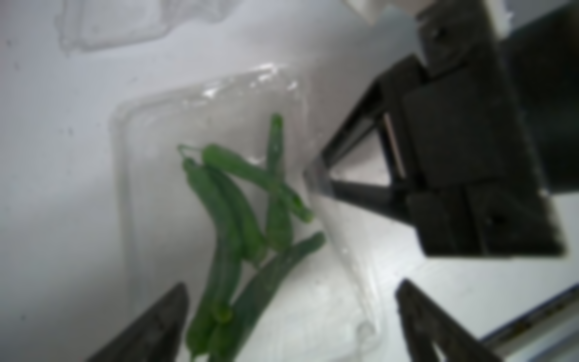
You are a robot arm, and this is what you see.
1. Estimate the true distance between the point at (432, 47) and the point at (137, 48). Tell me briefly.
Around 12.3 inches.
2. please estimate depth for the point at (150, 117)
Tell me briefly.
Maybe 8.9 inches.
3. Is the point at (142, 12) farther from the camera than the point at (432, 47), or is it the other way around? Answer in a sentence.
The point at (142, 12) is further away.
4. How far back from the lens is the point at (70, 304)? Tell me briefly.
7.6 inches.
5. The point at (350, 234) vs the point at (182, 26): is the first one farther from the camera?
no
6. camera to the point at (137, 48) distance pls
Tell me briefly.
About 9.6 inches.
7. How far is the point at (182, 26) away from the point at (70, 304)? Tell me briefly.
Straight line: 11.9 inches.
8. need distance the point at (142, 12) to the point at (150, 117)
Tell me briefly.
Just about 5.4 inches.
